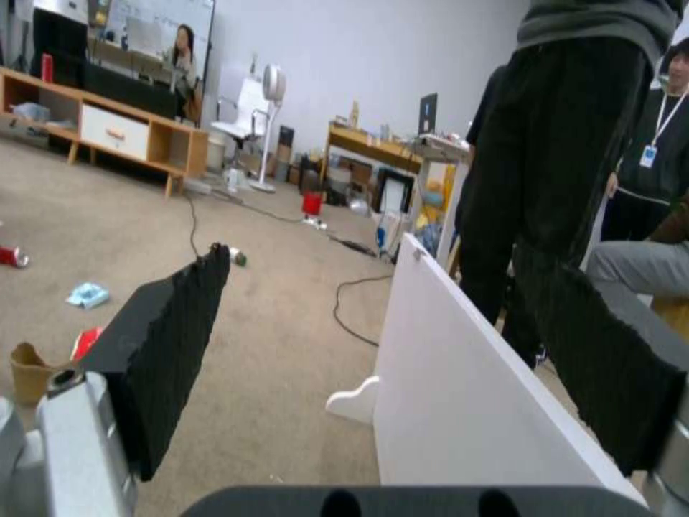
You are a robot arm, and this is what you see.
Question: What's the distance to the surface at (339, 177) from the camera position?
Answer: 4.46 metres

Question: Distance of the surface at (48, 47) from the lens?
Answer: 2.69 metres

Question: Is the camera more than 10 metres away from the surface at (458, 124)? Answer yes or no.
Answer: no

Question: Please determine how far apart the surface at (458, 124) and the surface at (255, 124) are.
Answer: 2.95 metres

Question: Please tell me the depth of the surface at (255, 124) as seen from the camera.
Answer: 4.00 metres

Question: How far from the surface at (339, 177) is the surface at (35, 187)?
Answer: 3.12 metres

